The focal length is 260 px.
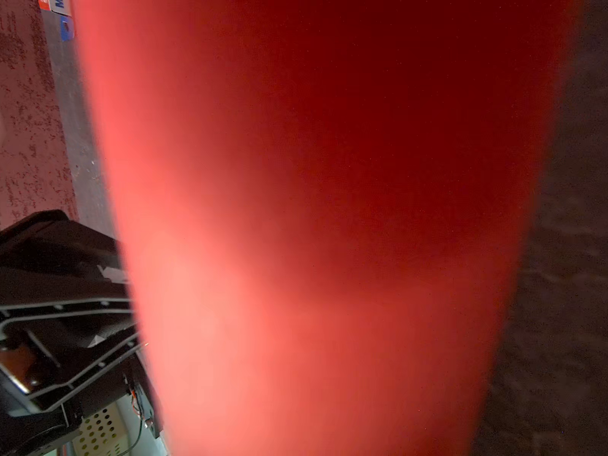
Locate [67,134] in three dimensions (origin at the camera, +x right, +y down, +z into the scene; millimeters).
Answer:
(-353, -130, 383)

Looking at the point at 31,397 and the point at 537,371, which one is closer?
the point at 537,371

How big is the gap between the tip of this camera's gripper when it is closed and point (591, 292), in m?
0.08

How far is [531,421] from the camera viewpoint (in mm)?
65

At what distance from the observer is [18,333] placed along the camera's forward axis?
11.2cm

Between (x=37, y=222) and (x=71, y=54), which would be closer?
(x=37, y=222)

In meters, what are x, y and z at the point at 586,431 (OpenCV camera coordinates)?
(0.064, 0.043, 0.058)

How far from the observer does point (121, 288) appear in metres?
0.12

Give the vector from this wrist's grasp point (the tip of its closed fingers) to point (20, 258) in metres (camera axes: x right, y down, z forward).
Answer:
(-0.141, -0.035, 0.031)

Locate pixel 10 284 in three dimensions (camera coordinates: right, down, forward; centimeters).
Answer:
(-12.1, 2.2, 10.7)

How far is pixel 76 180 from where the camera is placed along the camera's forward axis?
0.41 metres

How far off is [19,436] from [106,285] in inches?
14.18

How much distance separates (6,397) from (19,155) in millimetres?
504

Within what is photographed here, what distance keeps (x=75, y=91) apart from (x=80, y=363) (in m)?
0.32

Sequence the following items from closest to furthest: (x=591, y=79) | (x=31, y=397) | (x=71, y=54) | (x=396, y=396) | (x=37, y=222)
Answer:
(x=591, y=79), (x=396, y=396), (x=31, y=397), (x=37, y=222), (x=71, y=54)

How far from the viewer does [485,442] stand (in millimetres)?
73

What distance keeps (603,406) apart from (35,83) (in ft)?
2.18

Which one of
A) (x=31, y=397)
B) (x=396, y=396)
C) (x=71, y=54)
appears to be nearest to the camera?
(x=396, y=396)

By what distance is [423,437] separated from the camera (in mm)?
79

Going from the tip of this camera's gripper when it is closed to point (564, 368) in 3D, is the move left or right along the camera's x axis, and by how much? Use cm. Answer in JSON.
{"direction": "right", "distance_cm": 5.8}

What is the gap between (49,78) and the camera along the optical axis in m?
0.42

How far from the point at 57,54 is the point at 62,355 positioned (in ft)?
1.26

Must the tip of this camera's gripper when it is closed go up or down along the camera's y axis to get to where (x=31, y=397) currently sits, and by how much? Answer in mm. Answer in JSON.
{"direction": "down", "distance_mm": 23}

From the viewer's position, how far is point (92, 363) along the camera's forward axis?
0.410 feet

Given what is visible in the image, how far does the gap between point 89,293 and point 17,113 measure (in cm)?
51.4

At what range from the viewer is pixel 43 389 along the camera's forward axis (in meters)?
0.12

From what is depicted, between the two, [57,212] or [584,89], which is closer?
[584,89]
